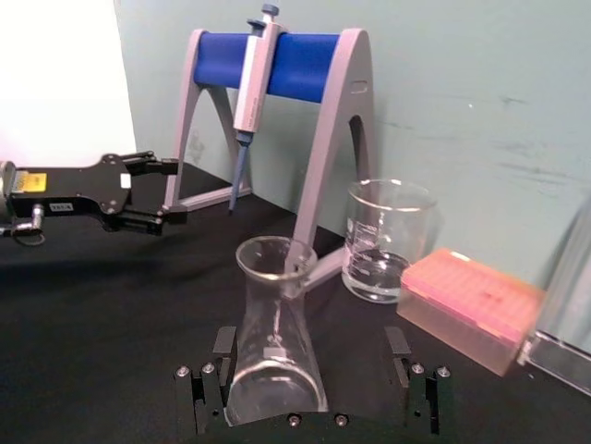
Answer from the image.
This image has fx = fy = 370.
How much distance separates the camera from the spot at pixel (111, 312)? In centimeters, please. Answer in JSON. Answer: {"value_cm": 37.1}
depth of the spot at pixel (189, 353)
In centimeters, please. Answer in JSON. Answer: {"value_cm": 32.6}
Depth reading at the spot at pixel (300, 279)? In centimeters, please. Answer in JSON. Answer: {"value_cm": 19.3}
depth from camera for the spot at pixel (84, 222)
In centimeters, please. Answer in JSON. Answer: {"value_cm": 54.6}
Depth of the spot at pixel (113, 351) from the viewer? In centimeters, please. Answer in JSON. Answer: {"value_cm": 32.3}
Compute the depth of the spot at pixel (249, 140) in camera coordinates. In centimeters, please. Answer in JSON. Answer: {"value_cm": 43.0}
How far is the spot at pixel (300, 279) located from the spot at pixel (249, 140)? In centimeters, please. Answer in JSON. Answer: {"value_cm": 27.5}
